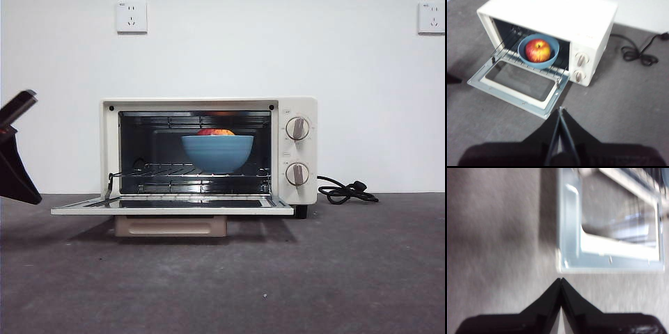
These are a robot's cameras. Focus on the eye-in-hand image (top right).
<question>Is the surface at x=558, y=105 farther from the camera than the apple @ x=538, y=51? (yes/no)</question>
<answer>Yes</answer>
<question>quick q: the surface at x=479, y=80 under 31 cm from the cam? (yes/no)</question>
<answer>No</answer>
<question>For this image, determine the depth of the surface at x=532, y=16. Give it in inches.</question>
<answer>16.7 in</answer>
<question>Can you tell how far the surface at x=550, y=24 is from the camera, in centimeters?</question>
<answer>40.6 cm</answer>
